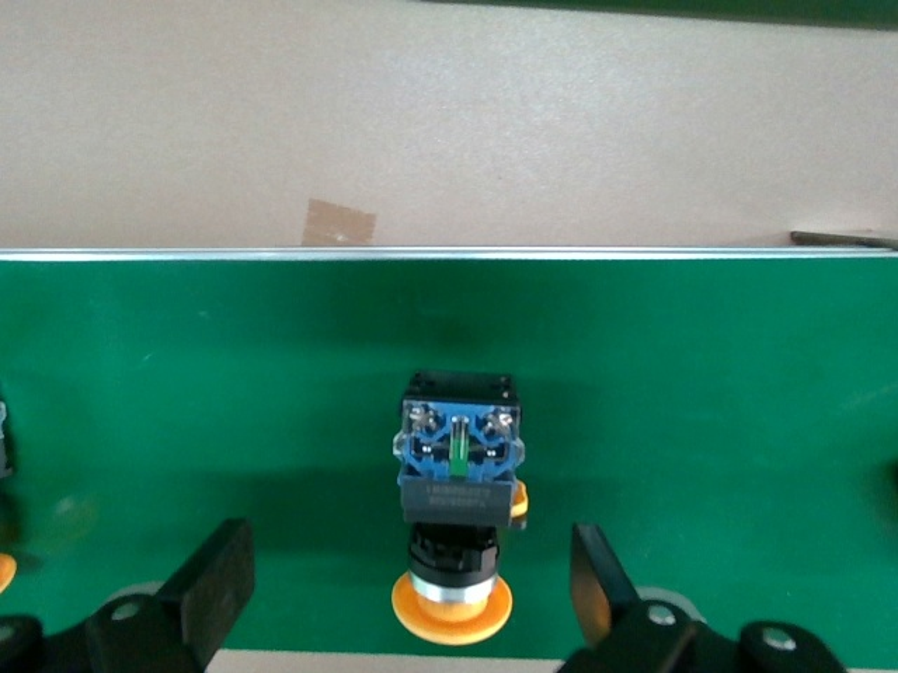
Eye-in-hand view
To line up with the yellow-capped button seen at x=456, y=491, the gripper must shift right.
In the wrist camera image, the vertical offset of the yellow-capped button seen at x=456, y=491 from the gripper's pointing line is two centimetres up.
